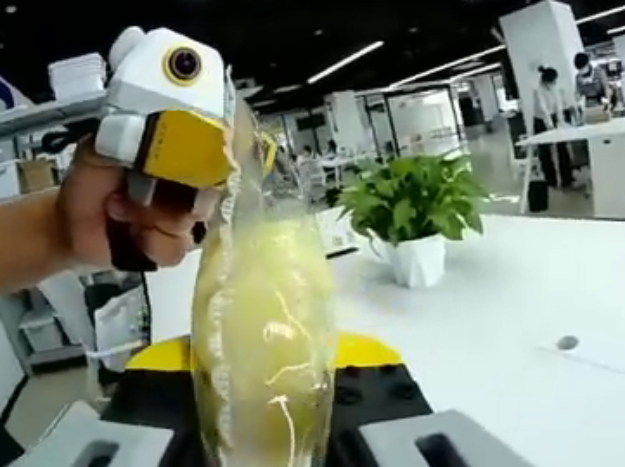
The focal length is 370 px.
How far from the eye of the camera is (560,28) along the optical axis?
3.904m

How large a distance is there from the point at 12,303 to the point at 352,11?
470.1 cm

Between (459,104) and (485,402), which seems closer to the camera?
(485,402)

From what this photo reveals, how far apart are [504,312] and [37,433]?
2179 millimetres

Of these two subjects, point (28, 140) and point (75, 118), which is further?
point (28, 140)

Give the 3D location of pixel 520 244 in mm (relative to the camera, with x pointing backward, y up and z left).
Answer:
(-906, -53, -582)

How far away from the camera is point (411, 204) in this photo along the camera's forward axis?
789mm

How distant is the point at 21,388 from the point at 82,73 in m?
2.275

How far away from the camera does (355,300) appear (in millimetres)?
892

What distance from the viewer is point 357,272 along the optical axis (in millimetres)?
1067

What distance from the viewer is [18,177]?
66.96 inches

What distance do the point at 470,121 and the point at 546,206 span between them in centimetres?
312.6

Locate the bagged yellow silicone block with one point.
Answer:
(264,336)

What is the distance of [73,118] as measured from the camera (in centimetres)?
221.7

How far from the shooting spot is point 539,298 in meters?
0.636

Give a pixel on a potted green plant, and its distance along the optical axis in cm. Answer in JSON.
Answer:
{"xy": [407, 218], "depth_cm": 74.0}

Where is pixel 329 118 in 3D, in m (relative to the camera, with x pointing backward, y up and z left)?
(-6.076, 1.972, -0.322)

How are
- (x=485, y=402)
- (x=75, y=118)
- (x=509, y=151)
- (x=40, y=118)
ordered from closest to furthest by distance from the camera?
(x=485, y=402) < (x=40, y=118) < (x=75, y=118) < (x=509, y=151)

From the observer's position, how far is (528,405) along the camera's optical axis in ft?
1.302
